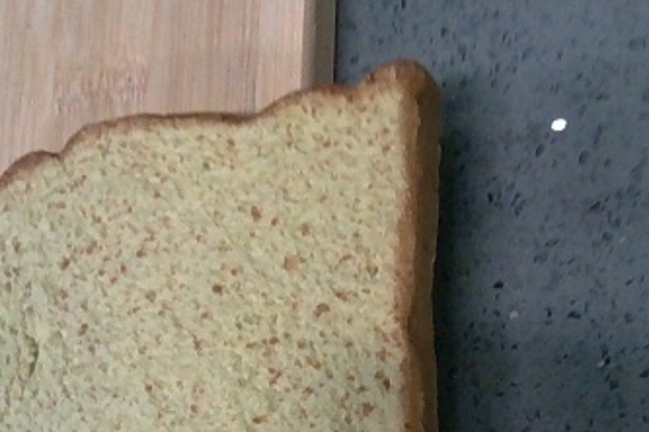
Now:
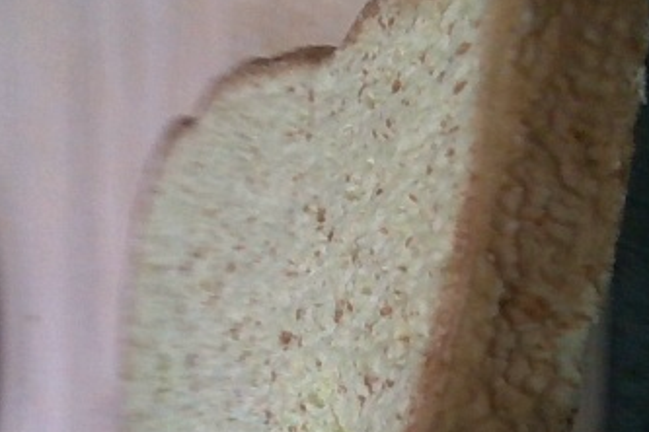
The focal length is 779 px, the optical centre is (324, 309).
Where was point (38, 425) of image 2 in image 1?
out of view
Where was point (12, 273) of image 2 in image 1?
out of view
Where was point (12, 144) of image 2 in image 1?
out of view
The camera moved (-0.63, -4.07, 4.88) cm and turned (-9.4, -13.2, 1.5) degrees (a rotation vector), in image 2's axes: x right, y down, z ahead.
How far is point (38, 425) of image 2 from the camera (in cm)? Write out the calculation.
Match in image 1: out of view, so can't triangulate
Estimated depth ~ 26.0 cm
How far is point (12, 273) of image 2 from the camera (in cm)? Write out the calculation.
Match in image 1: out of view, so can't triangulate
Estimated depth ~ 26.6 cm
